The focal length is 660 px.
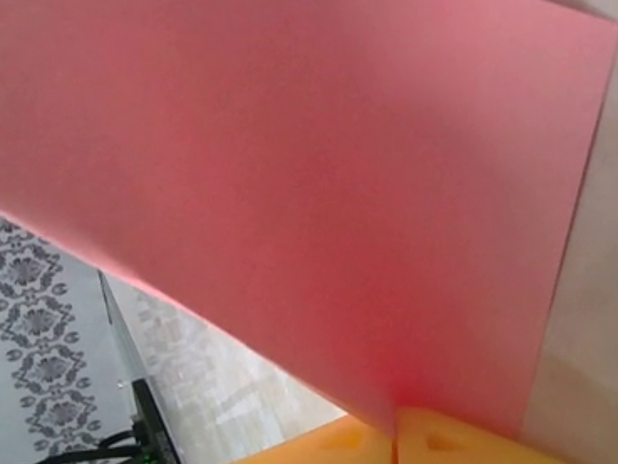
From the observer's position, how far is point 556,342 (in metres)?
0.069

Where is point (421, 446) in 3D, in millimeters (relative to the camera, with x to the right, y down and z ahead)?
(13, 25, 77)

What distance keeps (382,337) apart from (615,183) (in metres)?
0.038

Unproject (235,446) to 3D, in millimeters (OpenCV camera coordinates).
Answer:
(-27, 81, 259)

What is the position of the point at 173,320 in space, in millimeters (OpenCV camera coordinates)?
(-63, 41, 324)

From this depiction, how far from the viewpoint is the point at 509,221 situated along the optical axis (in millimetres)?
67

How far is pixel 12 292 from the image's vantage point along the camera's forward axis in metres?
0.683

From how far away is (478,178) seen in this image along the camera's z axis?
2.62 inches

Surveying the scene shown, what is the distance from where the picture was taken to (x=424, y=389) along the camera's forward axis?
0.087 m

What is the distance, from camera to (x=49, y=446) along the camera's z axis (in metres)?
0.746

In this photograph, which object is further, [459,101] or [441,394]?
[441,394]

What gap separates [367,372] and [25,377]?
702mm

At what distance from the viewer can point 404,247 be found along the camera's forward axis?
0.076 metres

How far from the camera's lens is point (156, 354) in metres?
0.420

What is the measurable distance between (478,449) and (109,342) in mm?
707

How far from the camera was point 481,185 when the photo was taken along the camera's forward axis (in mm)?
67

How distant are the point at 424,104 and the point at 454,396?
0.039 m

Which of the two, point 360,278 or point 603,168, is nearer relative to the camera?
point 603,168

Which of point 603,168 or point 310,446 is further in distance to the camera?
point 310,446

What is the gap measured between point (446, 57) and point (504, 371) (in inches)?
1.48

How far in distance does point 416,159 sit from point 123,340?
1.925 ft
